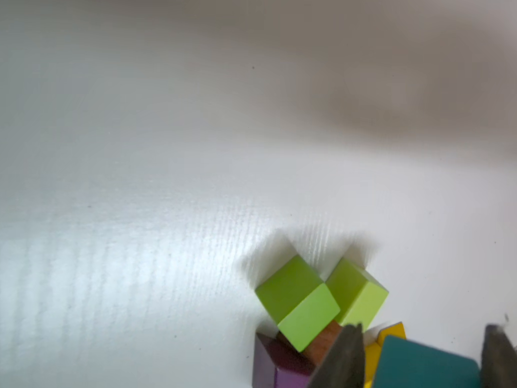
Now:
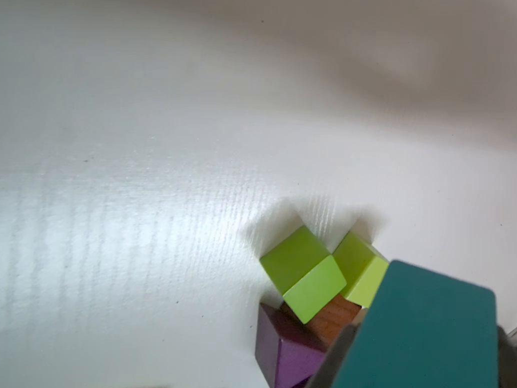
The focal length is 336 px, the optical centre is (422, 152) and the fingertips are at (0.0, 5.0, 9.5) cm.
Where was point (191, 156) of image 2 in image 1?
[187, 195]
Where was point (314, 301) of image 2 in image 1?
[309, 329]
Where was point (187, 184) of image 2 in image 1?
[183, 222]
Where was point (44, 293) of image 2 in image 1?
[48, 334]
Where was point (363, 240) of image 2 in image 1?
[356, 265]
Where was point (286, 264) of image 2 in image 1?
[281, 293]
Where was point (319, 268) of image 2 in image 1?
[313, 296]
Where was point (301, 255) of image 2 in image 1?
[295, 284]
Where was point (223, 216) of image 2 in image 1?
[218, 250]
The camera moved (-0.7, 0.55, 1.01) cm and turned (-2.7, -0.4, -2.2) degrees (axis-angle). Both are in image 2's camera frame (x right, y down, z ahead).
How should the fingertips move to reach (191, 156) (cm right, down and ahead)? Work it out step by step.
In image 1: (187, 195)
Lens distortion: small, but non-square pixels can throw off triangulation
Estimated depth: about 14.2 cm
Right of the camera = (x - centre x) * depth / focal length = (191 - 422) * 14.2 / 336 = -9.8 cm
Down from the camera = (y - centre y) * depth / focal length = (156 - 152) * 14.2 / 336 = 0.2 cm
From the fingertips = (right, down, depth) - fingertips = (-9.8, 0.2, 14.2) - (0.0, 5.0, 9.5) = (-9.8, -4.8, 4.7) cm
Between the fingers? no
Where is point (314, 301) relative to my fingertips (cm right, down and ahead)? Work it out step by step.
In image 1: (309, 329)
Lens distortion: small
Corrected for the turn = (309, 329) rotated by (2.7, 0.4, 2.2) degrees = (308, 305)
Parallax in x = 308 - 314 = -6 px, too small to triangulate
Estimated depth: about 18.3 cm
Right of the camera: about -5.9 cm
Down from the camera: about 7.6 cm
From the fingertips = (right, down, depth) - fingertips = (-5.9, 7.6, 18.3) - (0.0, 5.0, 9.5) = (-5.9, 2.6, 8.8) cm
Between the fingers? no
